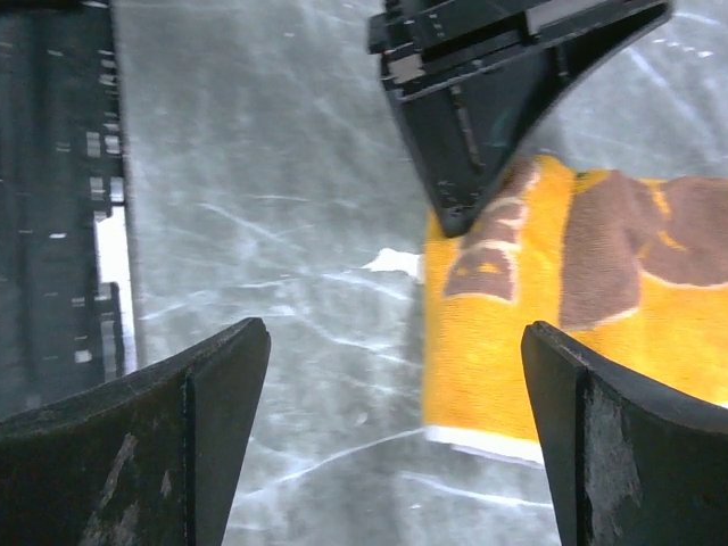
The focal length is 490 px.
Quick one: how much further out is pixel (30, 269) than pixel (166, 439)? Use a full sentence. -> In this image, pixel (30, 269) is behind pixel (166, 439) by roughly 13.1 cm.
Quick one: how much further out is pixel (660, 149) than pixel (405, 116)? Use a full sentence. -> In this image, pixel (660, 149) is behind pixel (405, 116) by roughly 8.4 cm.
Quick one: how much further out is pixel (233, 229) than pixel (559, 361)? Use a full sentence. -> In this image, pixel (233, 229) is behind pixel (559, 361) by roughly 12.8 cm.
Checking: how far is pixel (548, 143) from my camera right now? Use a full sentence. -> Measured from the camera, pixel (548, 143) is 25.5 cm away.
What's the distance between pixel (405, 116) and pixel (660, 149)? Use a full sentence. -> The real-world distance between pixel (405, 116) and pixel (660, 149) is approximately 17.3 cm.
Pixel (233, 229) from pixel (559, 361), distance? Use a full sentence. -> Taking depth into account, pixel (233, 229) and pixel (559, 361) are 17.0 cm apart.
